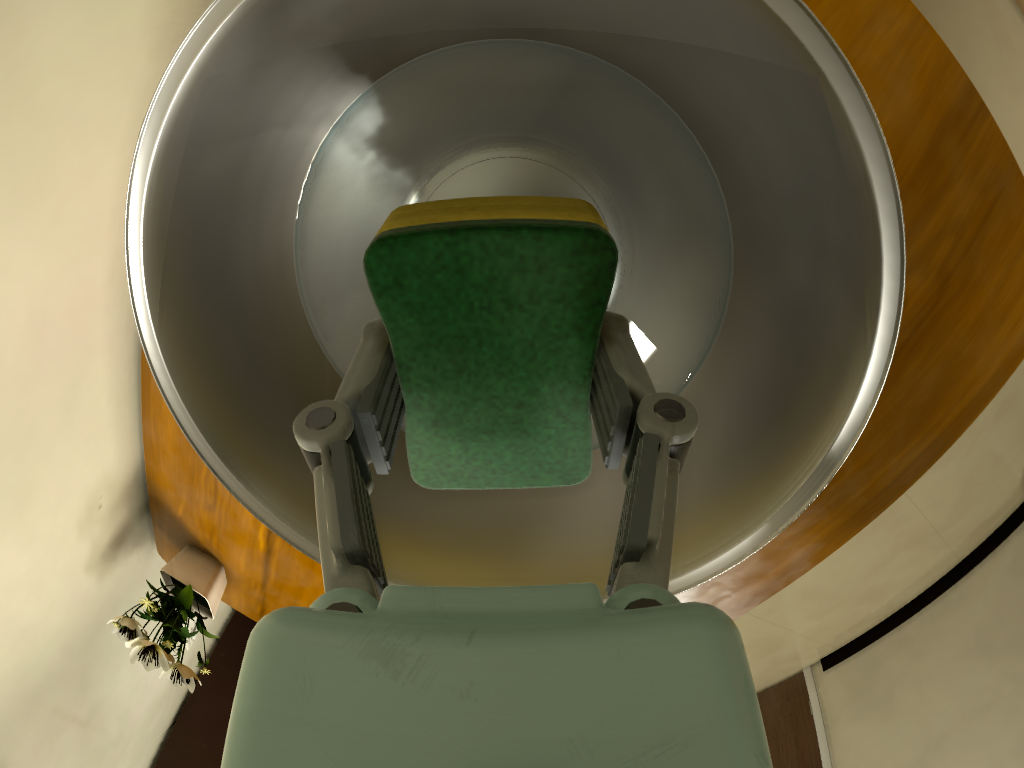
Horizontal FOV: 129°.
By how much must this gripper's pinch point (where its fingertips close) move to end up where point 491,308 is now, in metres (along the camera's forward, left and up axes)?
(-0.022, 0.000, 0.014)

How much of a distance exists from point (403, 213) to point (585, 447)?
0.301 ft

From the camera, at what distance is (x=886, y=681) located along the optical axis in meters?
1.322

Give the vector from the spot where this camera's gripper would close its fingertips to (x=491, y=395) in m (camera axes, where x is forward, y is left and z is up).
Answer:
(-0.004, 0.001, -0.008)

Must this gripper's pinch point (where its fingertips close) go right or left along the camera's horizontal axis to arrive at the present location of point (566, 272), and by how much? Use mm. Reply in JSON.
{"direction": "right", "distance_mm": 18}

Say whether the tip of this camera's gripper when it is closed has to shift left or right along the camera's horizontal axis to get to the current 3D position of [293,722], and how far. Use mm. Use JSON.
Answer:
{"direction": "left", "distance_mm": 21}

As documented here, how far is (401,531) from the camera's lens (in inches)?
8.19

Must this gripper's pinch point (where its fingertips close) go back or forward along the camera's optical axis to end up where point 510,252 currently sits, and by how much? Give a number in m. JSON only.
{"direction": "back", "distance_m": 0.031}

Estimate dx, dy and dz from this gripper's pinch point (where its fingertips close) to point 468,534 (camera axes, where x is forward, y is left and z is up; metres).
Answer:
(0.079, 0.017, -0.079)

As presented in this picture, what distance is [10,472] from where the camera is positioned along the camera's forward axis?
0.178 metres

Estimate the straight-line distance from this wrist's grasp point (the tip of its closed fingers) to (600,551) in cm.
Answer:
10.9

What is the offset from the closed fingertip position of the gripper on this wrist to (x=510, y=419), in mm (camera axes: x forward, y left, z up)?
(3, -4, -16)

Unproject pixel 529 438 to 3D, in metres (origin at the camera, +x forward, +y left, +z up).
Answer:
(0.144, -0.006, -0.017)

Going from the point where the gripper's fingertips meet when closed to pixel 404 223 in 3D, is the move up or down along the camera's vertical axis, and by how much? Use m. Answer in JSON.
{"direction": "up", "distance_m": 0.036}

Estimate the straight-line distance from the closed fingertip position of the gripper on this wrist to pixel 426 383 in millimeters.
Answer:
22

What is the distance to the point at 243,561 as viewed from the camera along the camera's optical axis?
0.438 meters

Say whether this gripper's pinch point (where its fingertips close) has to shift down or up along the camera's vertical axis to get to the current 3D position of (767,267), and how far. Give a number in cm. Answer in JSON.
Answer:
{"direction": "up", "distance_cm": 4.0}

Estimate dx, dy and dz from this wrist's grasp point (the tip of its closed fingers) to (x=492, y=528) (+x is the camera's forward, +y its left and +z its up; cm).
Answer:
(8.1, 0.5, -7.7)

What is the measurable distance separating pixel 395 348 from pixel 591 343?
5.3cm

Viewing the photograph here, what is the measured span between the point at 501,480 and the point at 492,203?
9.3 centimetres
